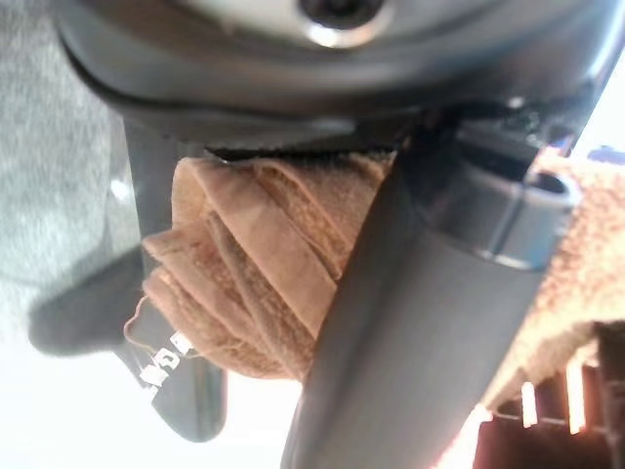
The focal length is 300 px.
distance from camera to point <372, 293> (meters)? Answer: 0.063
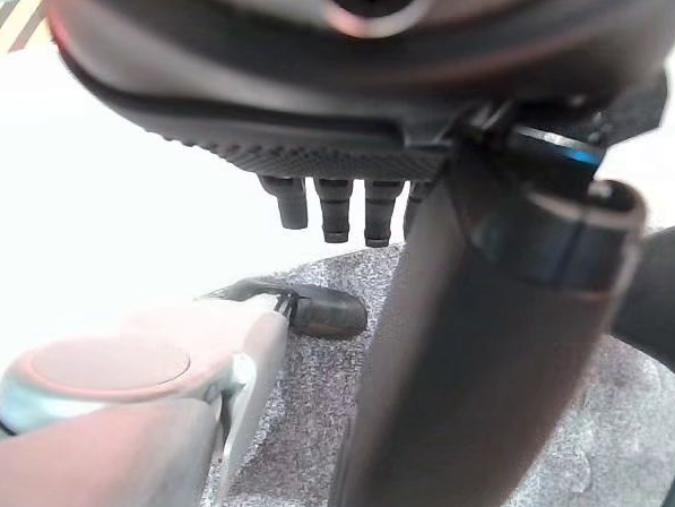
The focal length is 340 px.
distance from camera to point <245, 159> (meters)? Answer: 0.080
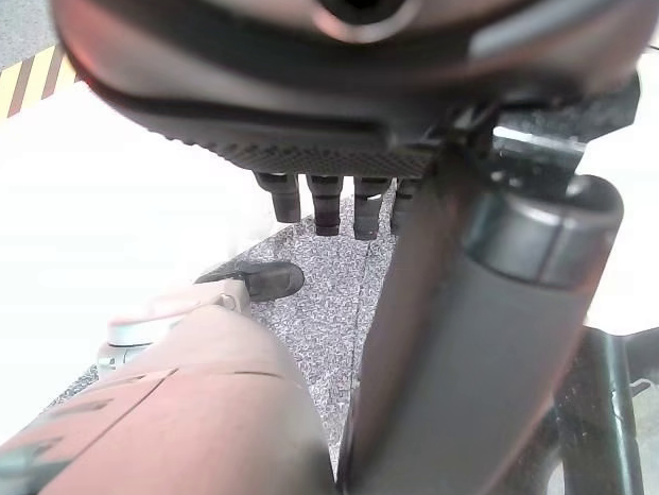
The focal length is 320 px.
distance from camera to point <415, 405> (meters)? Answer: 0.067
